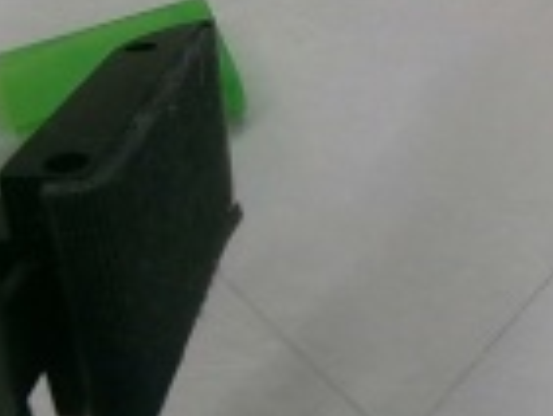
[request] How much distance separates the camera from the spot at pixel (511, 147)? Measure in inches. Use a full sentence.
[reply] From the viewpoint of this photo, the spot at pixel (511, 147) is 6.4 inches away.
[request] If I'm looking through this camera, how far away is the spot at pixel (56, 237)? Measure in inches. Use a full sentence.
[reply] The camera is separated from the spot at pixel (56, 237) by 3.2 inches.
[request] depth of the spot at pixel (292, 17)
Measure in inches. Use a full sentence.
[reply] The depth at the spot at pixel (292, 17) is 7.0 inches.
[request] Estimate depth: the spot at pixel (429, 363). Measure in inches. Use a full sentence.
[reply] Looking through the camera, the spot at pixel (429, 363) is about 5.8 inches away.
[request] Check whether the distance from the camera to the spot at pixel (135, 206) exceeds 2 inches. True or false?
[reply] true
